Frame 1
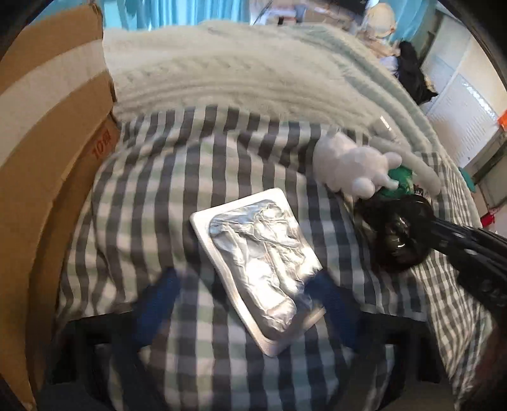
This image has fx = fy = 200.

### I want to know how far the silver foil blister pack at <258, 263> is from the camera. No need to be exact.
11 centimeters or so.

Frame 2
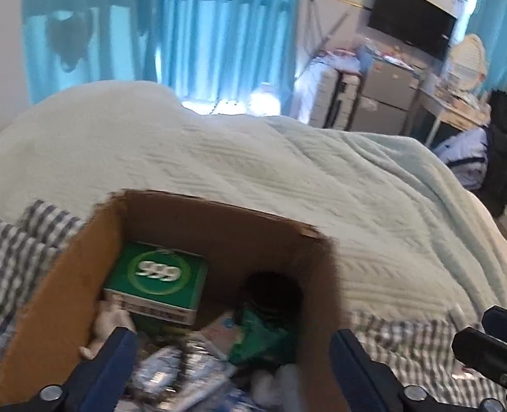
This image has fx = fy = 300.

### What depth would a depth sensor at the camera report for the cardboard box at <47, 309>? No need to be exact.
Around 18 centimeters.

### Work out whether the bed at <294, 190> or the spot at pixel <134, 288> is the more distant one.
It's the bed at <294, 190>.

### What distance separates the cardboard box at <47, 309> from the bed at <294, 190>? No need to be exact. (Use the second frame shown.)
About 46 centimeters apart.

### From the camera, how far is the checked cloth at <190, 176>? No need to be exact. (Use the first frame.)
12 centimeters from the camera.

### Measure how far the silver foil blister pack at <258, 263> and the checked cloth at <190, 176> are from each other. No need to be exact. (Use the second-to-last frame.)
~7 centimeters

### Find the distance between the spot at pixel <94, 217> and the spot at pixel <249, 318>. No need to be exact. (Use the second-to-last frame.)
That's roughly 12 centimeters.

